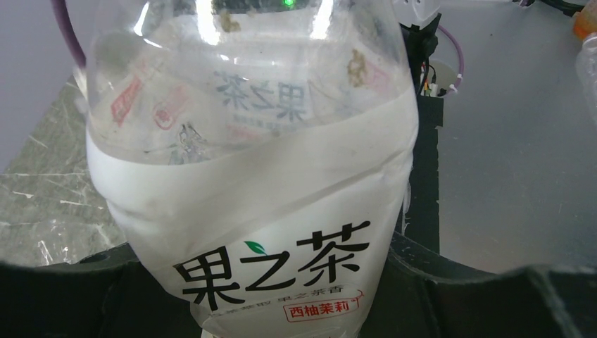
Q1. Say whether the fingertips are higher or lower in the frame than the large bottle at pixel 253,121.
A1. lower

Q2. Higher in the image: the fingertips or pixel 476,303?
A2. the fingertips

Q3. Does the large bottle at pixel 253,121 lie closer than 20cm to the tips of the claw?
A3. yes

